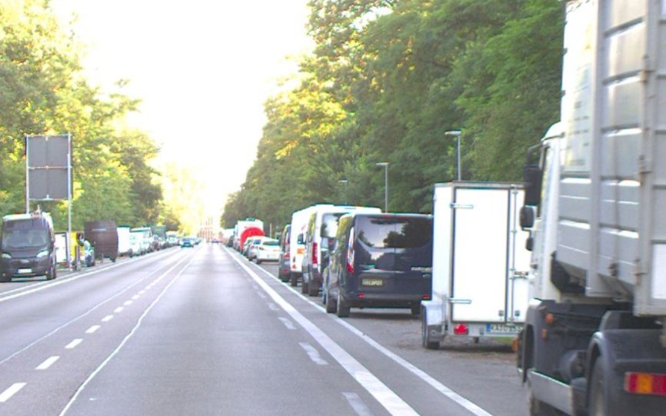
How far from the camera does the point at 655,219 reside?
14902 millimetres

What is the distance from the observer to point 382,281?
4947cm

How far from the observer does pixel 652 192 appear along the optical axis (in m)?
15.0

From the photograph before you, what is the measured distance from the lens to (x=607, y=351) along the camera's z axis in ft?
63.8

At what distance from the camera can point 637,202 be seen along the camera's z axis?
51.9 feet

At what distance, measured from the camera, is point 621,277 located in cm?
1674

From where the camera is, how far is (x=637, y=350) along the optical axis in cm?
1633

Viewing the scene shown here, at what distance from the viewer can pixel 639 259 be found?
16.0 metres
